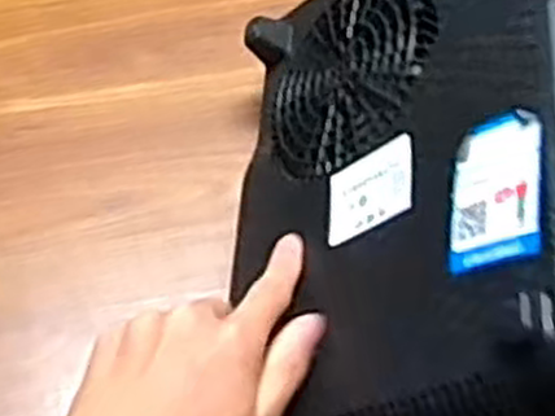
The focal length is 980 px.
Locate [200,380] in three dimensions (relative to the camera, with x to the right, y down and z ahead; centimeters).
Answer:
(-3.3, 7.3, 42.3)

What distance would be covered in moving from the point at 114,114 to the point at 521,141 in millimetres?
339

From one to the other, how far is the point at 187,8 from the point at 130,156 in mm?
131

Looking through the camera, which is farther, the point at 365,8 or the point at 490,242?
the point at 365,8

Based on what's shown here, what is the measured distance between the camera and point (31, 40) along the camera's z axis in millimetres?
699

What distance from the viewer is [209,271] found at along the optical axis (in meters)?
0.611

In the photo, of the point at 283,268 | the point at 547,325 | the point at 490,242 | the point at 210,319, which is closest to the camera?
the point at 547,325

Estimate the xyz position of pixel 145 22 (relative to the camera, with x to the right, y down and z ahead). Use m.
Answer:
(-0.096, -0.136, 0.707)

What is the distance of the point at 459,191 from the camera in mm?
423

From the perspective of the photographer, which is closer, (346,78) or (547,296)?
(547,296)

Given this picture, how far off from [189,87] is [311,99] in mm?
153

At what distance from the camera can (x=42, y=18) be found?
0.709 meters

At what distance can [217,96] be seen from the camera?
672 millimetres

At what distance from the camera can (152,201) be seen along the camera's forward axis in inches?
25.10

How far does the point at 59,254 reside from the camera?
62.1 centimetres

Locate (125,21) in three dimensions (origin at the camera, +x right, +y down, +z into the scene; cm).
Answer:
(-11.1, -13.6, 70.6)

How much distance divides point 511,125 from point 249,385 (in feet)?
0.518

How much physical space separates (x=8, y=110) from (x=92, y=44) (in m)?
0.078

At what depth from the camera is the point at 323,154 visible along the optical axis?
1.714ft

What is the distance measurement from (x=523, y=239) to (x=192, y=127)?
324 mm

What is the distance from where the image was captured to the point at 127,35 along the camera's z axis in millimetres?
700

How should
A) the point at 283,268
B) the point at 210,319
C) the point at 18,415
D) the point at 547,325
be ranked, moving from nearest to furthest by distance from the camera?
the point at 547,325 → the point at 210,319 → the point at 283,268 → the point at 18,415

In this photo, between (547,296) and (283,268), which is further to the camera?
(283,268)
